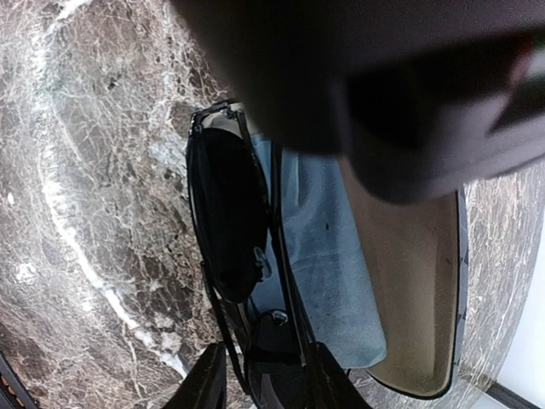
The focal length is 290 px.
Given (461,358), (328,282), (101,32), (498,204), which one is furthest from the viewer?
(461,358)

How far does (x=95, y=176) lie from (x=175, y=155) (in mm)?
36

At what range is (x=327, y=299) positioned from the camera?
134mm

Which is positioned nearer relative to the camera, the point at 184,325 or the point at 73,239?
the point at 73,239

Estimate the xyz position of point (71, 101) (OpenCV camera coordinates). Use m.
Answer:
(-0.080, -0.043, 0.098)

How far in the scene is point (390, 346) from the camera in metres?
0.14

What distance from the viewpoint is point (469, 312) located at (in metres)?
0.27

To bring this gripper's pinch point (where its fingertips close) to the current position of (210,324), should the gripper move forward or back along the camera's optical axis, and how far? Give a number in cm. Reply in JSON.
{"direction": "forward", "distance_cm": 4.8}

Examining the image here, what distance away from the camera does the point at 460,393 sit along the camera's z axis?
345 millimetres

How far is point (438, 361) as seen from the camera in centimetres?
10.5

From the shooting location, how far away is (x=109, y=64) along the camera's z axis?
102mm

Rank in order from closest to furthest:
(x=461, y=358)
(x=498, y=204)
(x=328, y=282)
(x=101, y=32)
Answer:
(x=101, y=32) < (x=328, y=282) < (x=498, y=204) < (x=461, y=358)

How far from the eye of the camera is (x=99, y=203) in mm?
111

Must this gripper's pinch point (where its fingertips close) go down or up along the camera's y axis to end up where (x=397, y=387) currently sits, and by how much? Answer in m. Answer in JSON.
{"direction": "down", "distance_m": 0.049}

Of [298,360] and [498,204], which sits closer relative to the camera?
[298,360]

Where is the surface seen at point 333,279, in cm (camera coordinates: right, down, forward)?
(3.2, 3.5, 13.2)

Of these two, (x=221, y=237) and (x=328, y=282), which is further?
(x=328, y=282)

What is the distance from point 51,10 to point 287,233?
148mm

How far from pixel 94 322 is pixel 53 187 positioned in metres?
0.07

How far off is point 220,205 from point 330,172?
51 mm

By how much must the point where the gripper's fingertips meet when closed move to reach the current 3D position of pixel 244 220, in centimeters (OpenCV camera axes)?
(-0.8, -4.6, 1.9)

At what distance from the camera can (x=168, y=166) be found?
0.395 ft

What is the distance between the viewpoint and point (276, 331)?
4.67 inches

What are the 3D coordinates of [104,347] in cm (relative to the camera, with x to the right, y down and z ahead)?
(-8.1, 7.2, 12.1)

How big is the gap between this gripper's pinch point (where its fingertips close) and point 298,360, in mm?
32

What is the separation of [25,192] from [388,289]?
170mm

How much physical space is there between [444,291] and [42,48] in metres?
0.20
